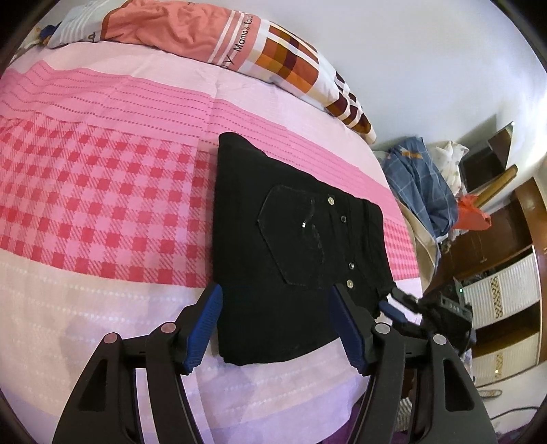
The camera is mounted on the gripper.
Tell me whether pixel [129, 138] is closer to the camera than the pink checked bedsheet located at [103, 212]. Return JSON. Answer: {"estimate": false}
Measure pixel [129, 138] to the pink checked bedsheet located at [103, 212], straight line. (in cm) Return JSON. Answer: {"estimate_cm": 9.7}
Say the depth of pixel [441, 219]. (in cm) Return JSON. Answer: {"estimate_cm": 68.7}
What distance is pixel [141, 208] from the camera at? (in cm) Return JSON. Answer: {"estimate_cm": 16.8}
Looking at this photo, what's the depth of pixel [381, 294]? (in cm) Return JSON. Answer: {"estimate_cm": 28.0}
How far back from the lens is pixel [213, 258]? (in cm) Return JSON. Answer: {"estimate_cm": 17.7}
